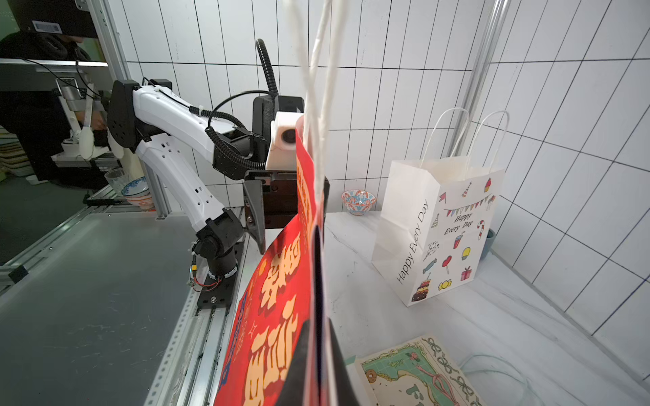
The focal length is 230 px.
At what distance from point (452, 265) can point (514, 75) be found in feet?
1.659

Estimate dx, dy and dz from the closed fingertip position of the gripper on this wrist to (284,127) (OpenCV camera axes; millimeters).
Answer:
(-31, -118, 122)

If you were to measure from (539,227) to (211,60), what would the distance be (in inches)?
36.05

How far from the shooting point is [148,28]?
54.9 cm

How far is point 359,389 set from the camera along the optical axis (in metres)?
0.360

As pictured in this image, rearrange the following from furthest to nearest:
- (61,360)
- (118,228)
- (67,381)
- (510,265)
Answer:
1. (118,228)
2. (510,265)
3. (61,360)
4. (67,381)

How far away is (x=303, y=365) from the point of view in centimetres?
6.9

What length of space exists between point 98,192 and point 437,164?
1122 millimetres

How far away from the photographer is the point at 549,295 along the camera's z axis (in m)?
0.538

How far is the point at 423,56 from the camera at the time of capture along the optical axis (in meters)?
0.665

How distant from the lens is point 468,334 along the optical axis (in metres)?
0.444

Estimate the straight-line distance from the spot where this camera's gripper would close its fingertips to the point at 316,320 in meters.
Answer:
0.005

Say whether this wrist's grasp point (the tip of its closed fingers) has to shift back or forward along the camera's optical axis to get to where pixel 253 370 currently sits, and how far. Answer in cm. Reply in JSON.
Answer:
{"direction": "forward", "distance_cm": 5.6}

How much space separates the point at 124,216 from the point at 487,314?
1044 mm

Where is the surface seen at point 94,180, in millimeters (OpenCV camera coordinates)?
(-1071, -101, 1102)

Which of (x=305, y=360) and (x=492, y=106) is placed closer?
(x=305, y=360)

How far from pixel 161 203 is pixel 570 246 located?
108.7cm

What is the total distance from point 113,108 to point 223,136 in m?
0.227

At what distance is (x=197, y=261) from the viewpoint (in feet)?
1.846

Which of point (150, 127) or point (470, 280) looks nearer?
point (150, 127)

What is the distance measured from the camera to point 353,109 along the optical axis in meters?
0.708

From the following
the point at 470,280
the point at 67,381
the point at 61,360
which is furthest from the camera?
the point at 470,280

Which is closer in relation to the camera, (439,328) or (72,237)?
(439,328)

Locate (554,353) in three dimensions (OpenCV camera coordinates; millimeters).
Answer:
(441, 259, 418)

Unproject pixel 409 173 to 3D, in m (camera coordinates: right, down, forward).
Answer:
(0.184, -0.054, 0.447)

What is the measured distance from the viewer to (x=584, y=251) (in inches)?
18.62

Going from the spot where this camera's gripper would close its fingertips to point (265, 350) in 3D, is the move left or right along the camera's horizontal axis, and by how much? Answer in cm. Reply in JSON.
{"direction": "left", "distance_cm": 3.3}
